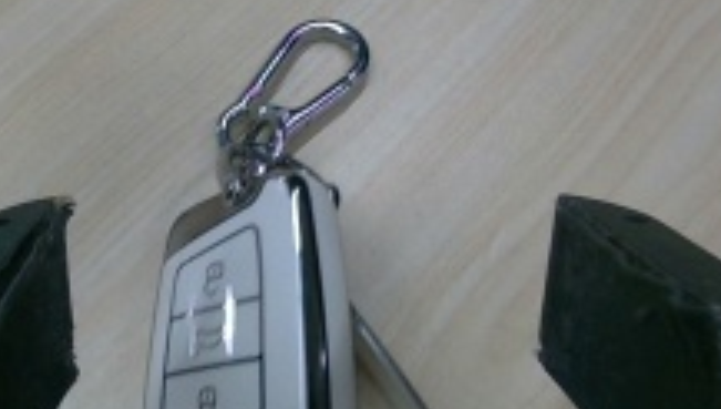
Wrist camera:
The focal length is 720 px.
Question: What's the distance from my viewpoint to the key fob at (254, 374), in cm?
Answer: 11.9

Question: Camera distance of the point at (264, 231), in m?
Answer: 0.126

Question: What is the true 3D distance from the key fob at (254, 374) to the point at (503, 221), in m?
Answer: 0.069

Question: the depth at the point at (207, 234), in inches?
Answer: 5.2

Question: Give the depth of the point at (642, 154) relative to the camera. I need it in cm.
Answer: 17.2

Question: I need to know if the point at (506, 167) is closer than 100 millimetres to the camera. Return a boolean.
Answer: false

